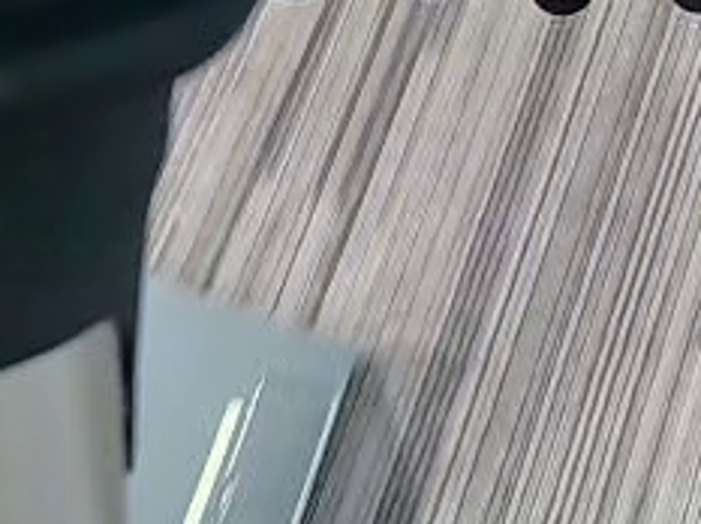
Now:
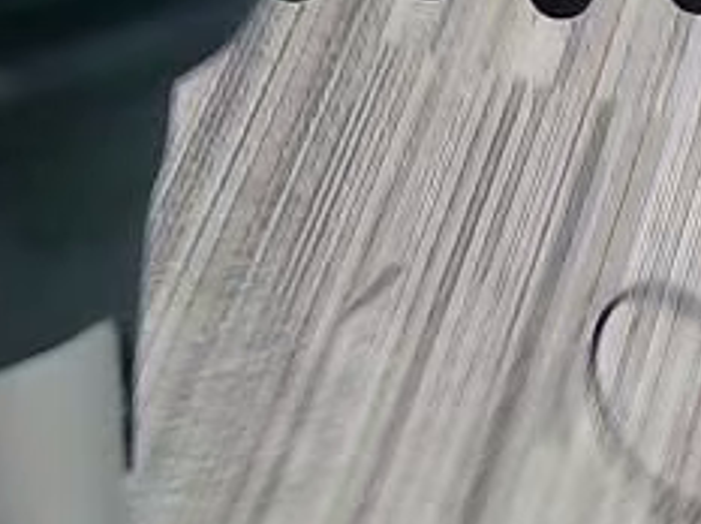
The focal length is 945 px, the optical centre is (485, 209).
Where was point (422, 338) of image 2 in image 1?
out of view
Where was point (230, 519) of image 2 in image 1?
out of view
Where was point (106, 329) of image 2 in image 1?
on the gripper
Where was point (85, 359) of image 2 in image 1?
on the gripper
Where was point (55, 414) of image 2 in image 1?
on the gripper
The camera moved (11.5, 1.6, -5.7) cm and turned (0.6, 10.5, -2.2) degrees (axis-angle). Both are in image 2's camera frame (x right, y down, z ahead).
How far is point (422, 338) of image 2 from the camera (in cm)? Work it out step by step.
Same point in image 1: out of view, so can't triangulate
Estimated depth ≈ 64.4 cm
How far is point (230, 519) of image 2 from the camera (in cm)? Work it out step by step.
Same point in image 1: out of view, so can't triangulate
Estimated depth ≈ 61.8 cm
